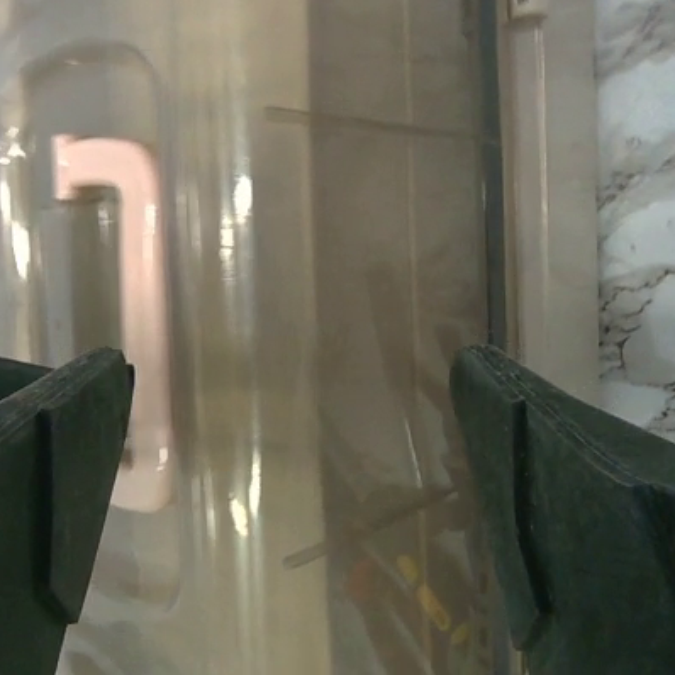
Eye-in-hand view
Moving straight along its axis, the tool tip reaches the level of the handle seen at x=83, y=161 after 7.9cm.
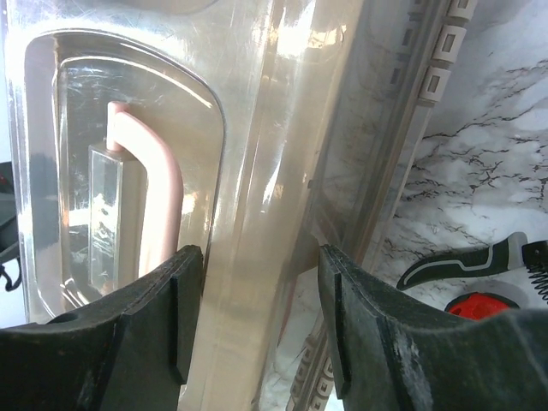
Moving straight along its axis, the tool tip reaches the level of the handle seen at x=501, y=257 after 2.6cm.
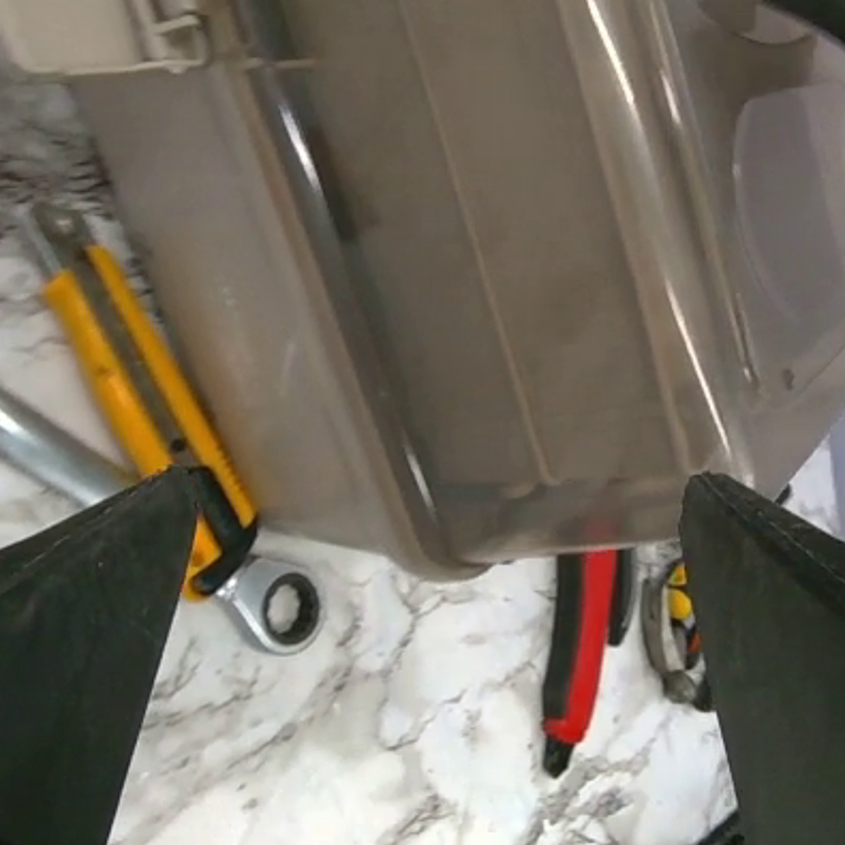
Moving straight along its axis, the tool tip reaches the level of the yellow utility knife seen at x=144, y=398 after 10.3cm.
